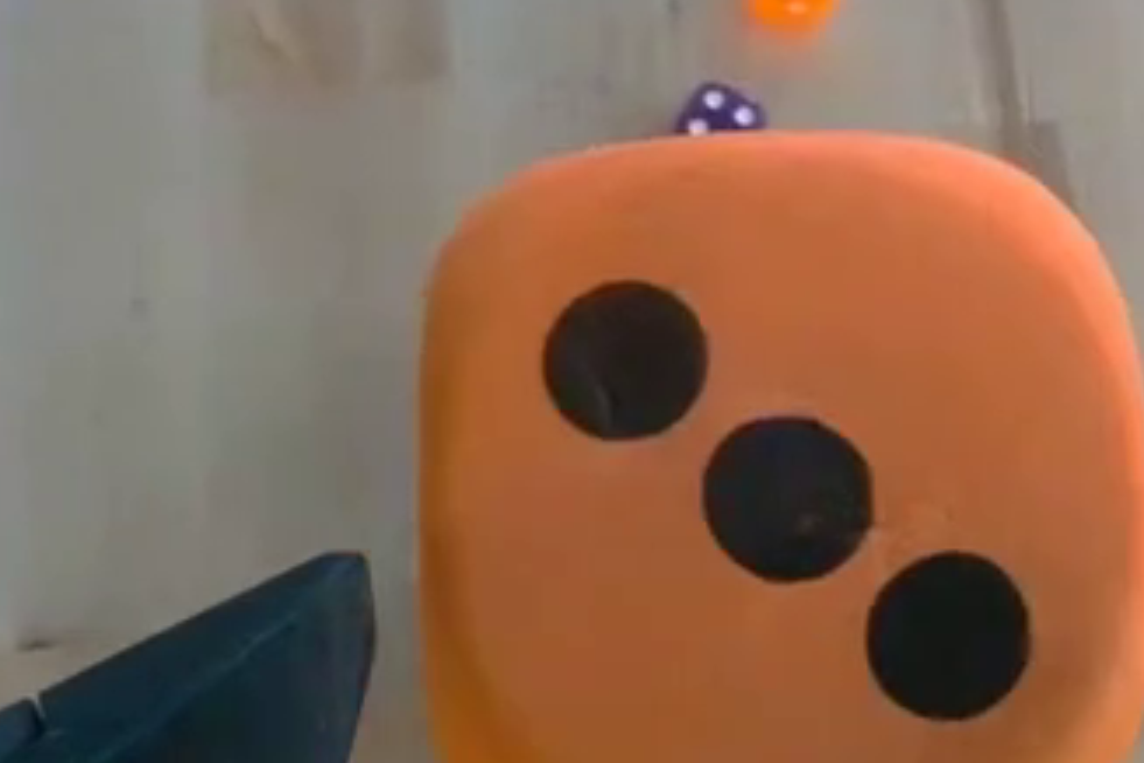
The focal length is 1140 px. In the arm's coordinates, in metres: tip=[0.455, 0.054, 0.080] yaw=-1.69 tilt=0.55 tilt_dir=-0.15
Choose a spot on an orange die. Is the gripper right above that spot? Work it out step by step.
Orange die: at (785, 505)
Where the gripper would land: (806, 609)
Gap right in the picture ≈ -0.002 m
Gap up in the picture ≈ 0.010 m
Picture right, in the arm's axes = (cos(yaw), sin(yaw)) = (cos(-1.69), sin(-1.69)) = (-0.119, -0.993)
Picture up, in the arm's axes = (-sin(yaw), cos(yaw)) = (0.993, -0.119)
Move = gap right · picture right + gap up · picture up = -0.002 · (-0.119, -0.993) + 0.010 · (0.993, -0.119) = (0.010, 0.001) m
Goal = tip + move = (0.455, 0.054) + (0.010, 0.001) = (0.465, 0.055) m
Length of the move = √(0.010² + 0.001²) = 0.010 m
Lined up (within 0.02 m)? 0.010 < 0.02, so yes
